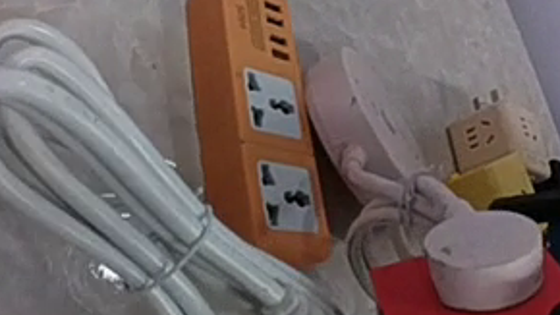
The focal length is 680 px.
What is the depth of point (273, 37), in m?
0.35
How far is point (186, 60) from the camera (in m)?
0.34
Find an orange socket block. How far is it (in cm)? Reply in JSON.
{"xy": [261, 180], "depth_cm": 31.1}
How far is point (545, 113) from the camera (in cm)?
72.7
